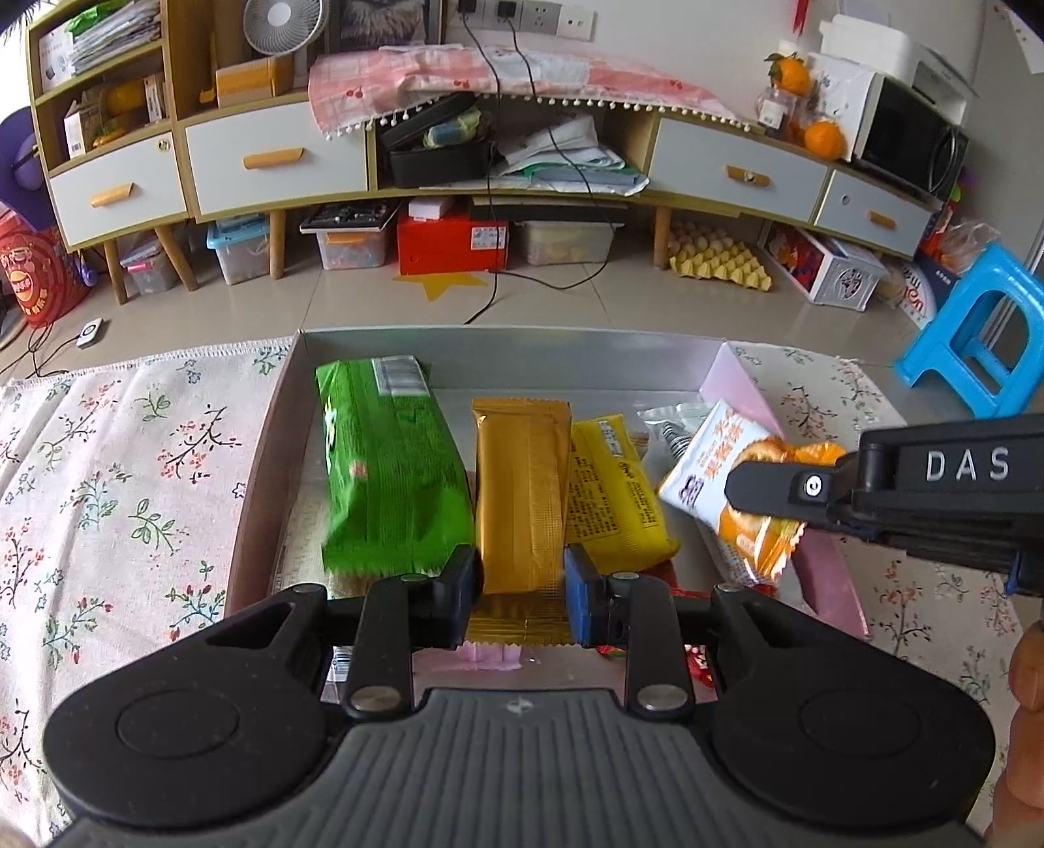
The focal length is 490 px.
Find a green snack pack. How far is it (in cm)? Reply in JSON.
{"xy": [387, 470], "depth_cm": 15.9}
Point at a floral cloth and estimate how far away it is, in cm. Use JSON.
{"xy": [110, 470], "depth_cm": 21.4}
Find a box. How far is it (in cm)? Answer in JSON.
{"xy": [509, 352], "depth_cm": 26.8}
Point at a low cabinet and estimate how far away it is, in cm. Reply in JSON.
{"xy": [274, 156], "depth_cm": 70.4}
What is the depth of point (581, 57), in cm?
74.2
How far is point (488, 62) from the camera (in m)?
0.688
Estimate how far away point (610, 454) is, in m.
0.210
